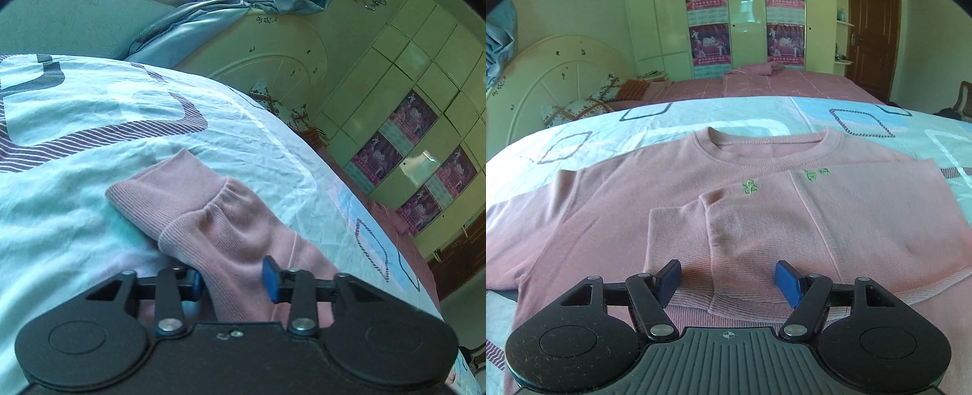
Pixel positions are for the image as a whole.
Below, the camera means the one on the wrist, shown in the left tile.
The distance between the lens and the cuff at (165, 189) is 15 cm.
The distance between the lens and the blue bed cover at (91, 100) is 17 cm.
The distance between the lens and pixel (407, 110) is 161 cm.
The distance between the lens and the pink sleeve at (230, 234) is 15 cm.
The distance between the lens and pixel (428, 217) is 178 cm.
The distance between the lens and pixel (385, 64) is 155 cm.
